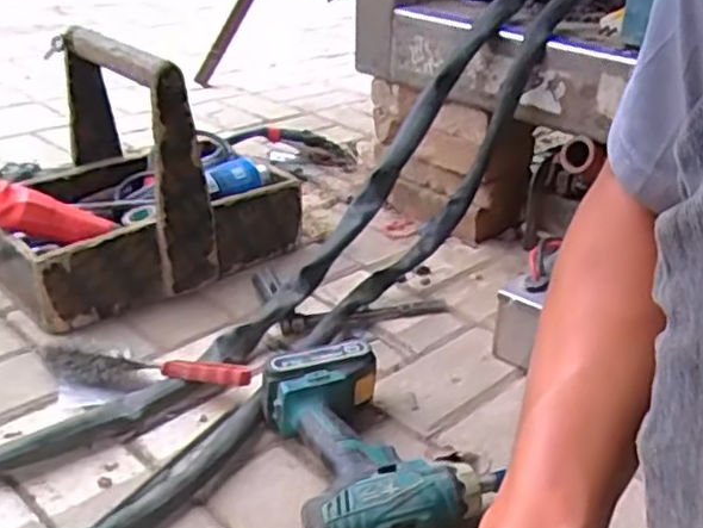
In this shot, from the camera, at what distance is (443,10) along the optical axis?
41.46 inches

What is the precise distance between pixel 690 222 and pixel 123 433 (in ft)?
2.126

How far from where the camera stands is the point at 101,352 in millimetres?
806

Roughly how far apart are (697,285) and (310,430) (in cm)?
53.1

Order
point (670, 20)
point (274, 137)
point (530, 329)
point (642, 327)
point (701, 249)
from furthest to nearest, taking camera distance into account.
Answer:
point (274, 137)
point (530, 329)
point (642, 327)
point (670, 20)
point (701, 249)

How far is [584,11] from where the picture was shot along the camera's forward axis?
3.332 ft

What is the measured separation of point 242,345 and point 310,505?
10.75 inches

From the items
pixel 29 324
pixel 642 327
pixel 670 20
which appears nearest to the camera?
pixel 670 20

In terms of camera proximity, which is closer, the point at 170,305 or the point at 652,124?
the point at 652,124

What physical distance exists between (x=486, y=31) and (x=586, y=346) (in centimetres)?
68.2

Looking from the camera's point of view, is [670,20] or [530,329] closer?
[670,20]

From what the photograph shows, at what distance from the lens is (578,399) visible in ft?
1.082

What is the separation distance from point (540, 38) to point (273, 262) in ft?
1.403

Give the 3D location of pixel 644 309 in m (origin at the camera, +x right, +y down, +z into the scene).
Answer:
(0.134, 0.021, 0.342)

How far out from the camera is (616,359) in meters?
0.335

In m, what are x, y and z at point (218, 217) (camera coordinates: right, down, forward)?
(-0.157, -0.055, 0.936)

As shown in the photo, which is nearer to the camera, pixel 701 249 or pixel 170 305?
pixel 701 249

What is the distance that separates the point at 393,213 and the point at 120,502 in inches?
24.48

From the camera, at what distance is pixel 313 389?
701 mm

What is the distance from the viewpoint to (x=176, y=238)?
0.907 metres

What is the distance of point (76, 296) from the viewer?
0.863 metres

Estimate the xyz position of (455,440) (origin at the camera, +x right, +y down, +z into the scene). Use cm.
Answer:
(9.9, 16.7, 72.2)

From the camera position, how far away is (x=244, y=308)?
3.062ft
